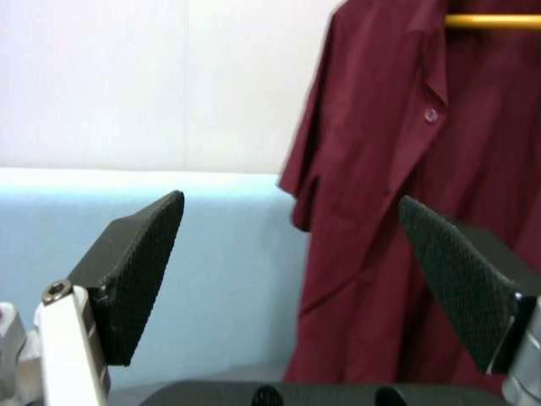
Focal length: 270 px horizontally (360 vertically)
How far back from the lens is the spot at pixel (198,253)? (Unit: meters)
0.708 m
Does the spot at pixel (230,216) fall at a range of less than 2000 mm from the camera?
yes
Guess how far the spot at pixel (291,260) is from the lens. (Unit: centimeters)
78.8 cm
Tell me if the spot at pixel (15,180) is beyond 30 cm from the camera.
yes
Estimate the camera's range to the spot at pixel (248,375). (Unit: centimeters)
77.8 cm
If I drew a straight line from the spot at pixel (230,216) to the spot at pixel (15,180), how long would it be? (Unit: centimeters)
47.5 cm
